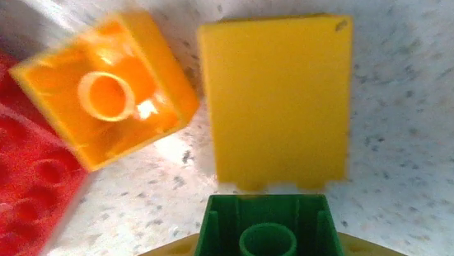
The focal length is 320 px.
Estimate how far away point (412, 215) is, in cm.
11.8
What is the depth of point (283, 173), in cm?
7.9
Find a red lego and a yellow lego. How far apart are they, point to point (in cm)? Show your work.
Red lego: at (42, 177), depth ≈ 9.4 cm
Yellow lego: at (113, 92), depth ≈ 8.6 cm
Offset in the image plane ≈ 3.5 cm
Depth offset = 9.4 - 8.6 = 0.8 cm
Distance = sqrt(offset in the image plane^2 + depth offset^2) = sqrt(3.5^2 + 0.8^2) = 3.6 cm
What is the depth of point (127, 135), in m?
0.10
